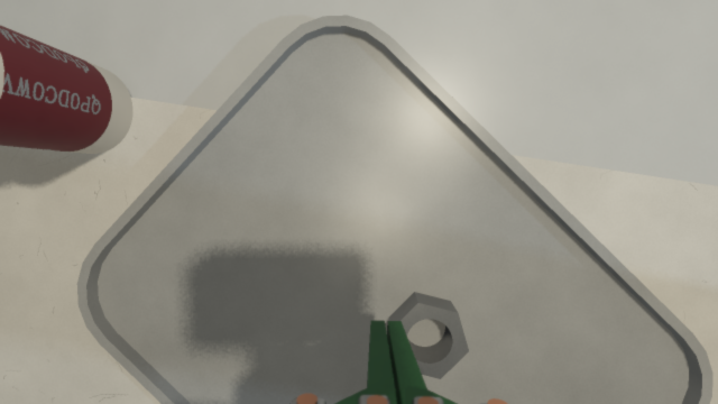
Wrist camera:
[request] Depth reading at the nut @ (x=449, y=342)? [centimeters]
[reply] ~17.2 cm
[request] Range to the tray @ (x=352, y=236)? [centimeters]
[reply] ~18.3 cm
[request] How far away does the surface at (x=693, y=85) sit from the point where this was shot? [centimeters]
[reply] ~17.8 cm
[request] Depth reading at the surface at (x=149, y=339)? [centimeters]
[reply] ~19.1 cm
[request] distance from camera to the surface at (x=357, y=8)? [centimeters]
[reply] ~18.2 cm
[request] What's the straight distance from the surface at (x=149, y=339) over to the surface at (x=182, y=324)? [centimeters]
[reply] ~1.9 cm
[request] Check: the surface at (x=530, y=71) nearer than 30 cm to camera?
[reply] yes
